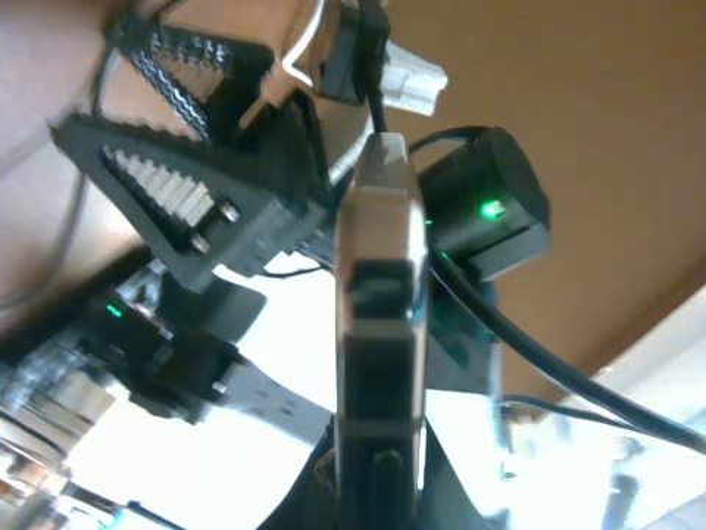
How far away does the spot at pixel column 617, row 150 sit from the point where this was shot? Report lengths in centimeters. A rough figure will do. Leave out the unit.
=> 79
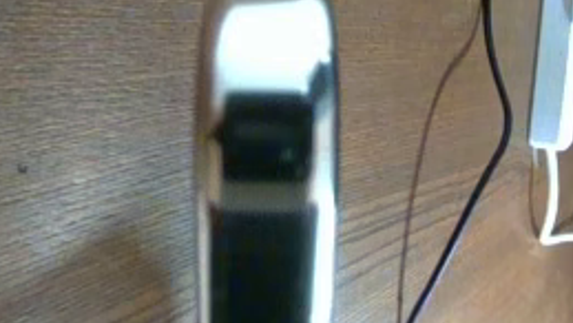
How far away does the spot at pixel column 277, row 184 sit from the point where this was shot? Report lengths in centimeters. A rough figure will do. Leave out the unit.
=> 6
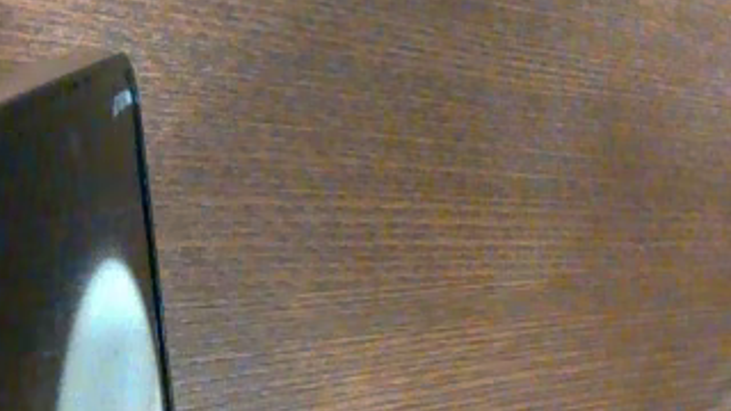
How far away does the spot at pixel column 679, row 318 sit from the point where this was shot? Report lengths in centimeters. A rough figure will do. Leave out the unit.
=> 22
